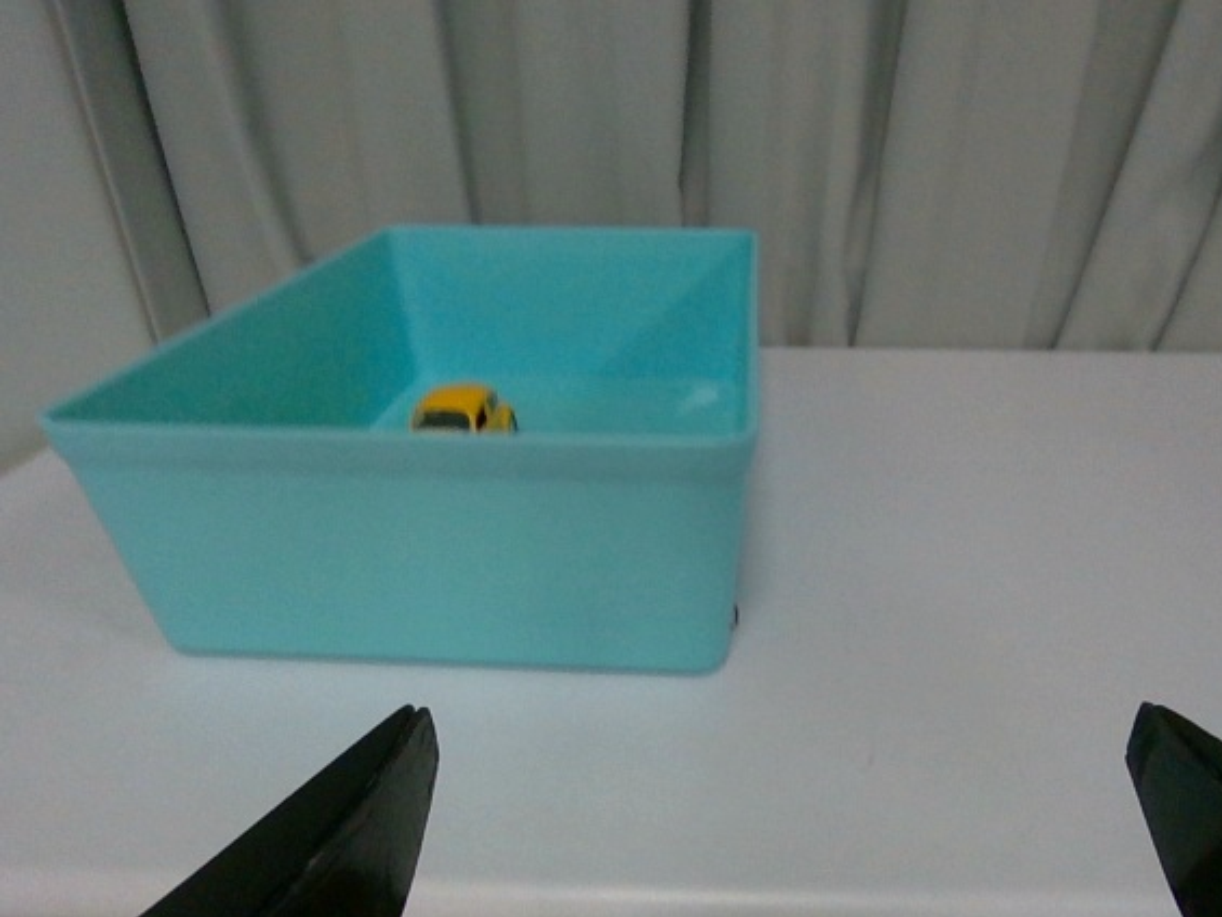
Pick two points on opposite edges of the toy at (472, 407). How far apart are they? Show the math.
Actual size ≈ 5.6 cm
Opposite edges: (416, 407), (511, 407)
Size in the image = 511 − 416 = 95 px
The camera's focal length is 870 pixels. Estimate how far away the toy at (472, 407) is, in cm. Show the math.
Depth = focal length × actual size ÷ size in the image = 870 × 5.6 ÷ 95 = 51.3 cm
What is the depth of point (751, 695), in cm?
34.6
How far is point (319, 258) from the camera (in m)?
0.622
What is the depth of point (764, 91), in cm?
55.7
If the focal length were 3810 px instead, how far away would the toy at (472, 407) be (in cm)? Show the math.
Depth = focal length × actual size ÷ size in the image = 3810 × 5.6 ÷ 95 = 224.6 cm
